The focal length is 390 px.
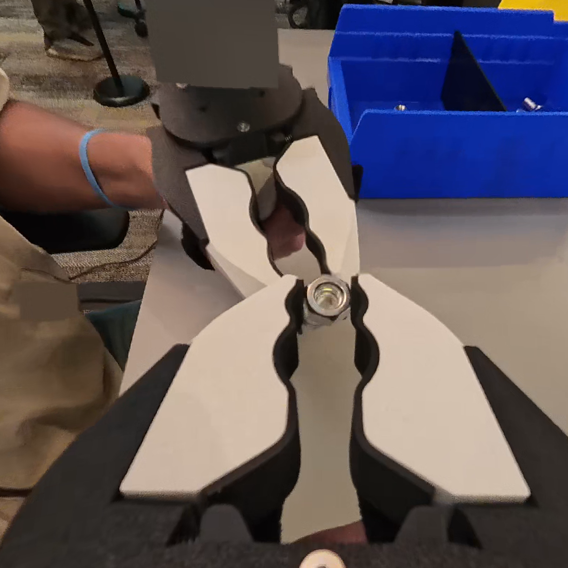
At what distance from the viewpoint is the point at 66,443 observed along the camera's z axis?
13.77 inches

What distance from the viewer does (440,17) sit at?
44.4 cm

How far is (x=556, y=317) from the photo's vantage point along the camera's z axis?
309 mm

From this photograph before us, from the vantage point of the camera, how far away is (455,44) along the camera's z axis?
1.478ft

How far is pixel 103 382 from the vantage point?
1.367ft

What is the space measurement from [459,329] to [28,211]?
40.0cm

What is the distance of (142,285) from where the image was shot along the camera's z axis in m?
1.31

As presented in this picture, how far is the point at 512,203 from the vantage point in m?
0.40

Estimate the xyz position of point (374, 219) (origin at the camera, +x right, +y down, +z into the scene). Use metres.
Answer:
(0.094, -0.063, 0.389)

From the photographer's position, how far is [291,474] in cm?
7.5

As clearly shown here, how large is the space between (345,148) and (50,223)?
1.171ft

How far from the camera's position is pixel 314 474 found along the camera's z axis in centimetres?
24.8

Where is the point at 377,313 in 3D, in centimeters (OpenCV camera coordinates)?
(2.6, 0.8, 10.3)

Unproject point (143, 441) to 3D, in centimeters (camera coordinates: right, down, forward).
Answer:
(-2.5, 2.9, 7.2)
